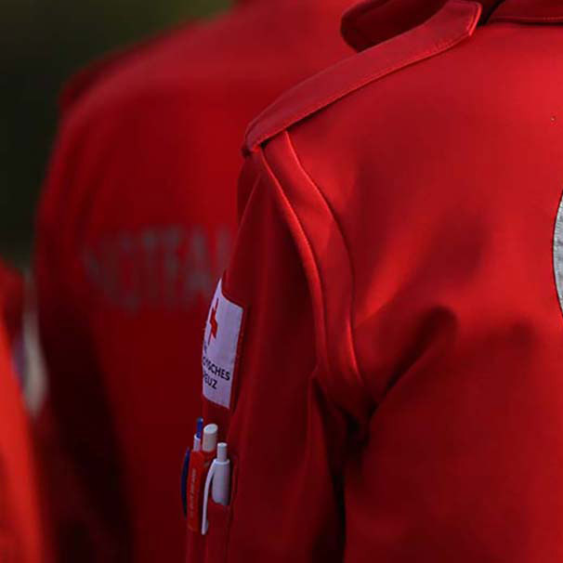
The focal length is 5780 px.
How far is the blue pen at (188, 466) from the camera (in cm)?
301.9
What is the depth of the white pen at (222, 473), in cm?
297.5
